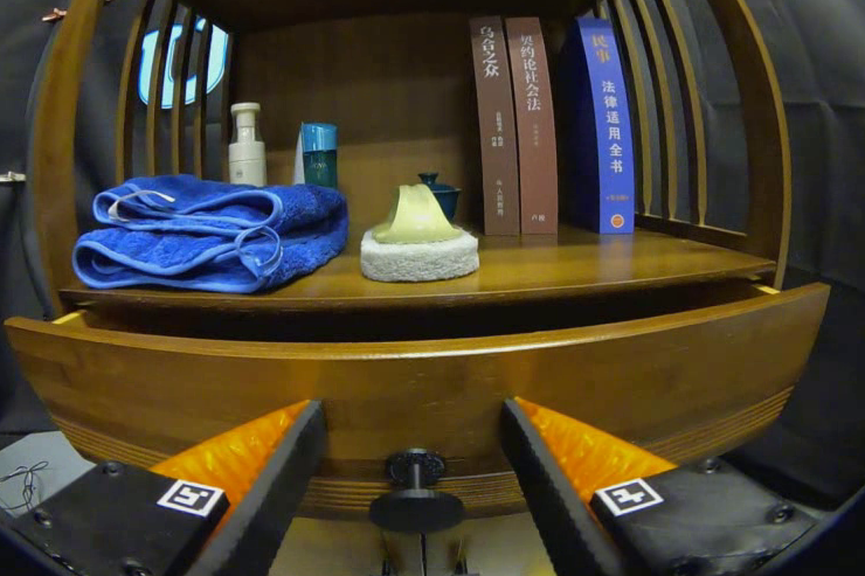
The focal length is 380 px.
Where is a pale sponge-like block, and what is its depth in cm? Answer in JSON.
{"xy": [441, 259], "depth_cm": 21.8}
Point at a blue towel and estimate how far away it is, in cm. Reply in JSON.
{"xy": [228, 248], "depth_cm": 20.0}
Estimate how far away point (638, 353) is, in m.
0.135
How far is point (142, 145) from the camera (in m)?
0.308
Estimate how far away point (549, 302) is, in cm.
18.7
